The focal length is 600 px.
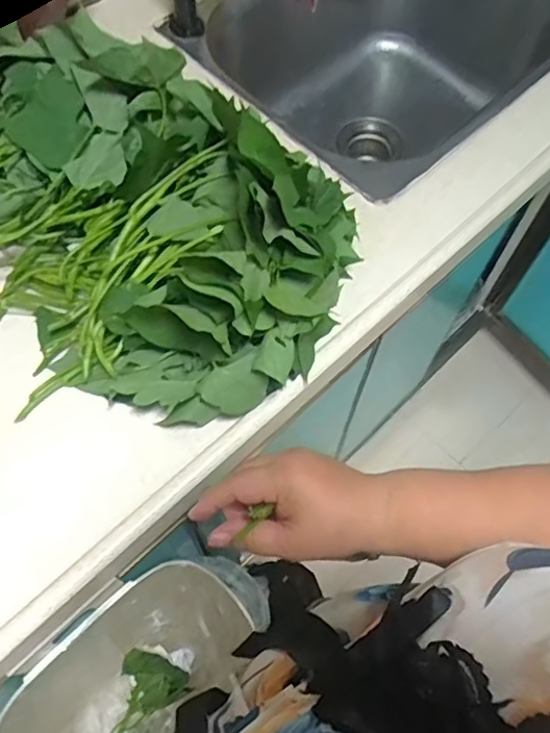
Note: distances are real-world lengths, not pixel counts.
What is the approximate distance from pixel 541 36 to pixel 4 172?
76.2cm

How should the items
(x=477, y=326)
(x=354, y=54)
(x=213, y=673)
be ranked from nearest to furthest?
(x=213, y=673), (x=354, y=54), (x=477, y=326)

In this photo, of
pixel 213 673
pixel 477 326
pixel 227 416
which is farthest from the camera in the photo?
pixel 477 326

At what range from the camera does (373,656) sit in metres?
0.27

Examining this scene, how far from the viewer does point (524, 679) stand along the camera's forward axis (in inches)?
8.77

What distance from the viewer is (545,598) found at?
0.26 meters

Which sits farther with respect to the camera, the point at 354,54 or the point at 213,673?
the point at 354,54

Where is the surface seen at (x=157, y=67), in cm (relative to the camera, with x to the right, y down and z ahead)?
(-11.0, -28.2, 60.0)

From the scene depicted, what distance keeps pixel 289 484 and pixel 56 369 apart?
0.32m

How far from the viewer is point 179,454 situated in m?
0.54

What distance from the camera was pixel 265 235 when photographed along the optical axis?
51.5 cm

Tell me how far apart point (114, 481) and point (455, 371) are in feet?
4.04

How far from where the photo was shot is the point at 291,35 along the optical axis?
1038mm

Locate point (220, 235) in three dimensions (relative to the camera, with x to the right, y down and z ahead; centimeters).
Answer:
(-4.8, -11.4, 54.2)

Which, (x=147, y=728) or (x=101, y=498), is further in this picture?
(x=147, y=728)

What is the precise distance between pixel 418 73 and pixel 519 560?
3.322ft

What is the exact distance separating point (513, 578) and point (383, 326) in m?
0.38

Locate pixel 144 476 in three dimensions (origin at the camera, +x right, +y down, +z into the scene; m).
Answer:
(-0.117, 0.100, 0.534)

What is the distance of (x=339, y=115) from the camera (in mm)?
1130

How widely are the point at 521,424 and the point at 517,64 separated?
90.3cm

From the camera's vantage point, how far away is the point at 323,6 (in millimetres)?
1033

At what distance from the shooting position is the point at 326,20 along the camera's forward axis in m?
1.05

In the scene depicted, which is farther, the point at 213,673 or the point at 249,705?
the point at 213,673
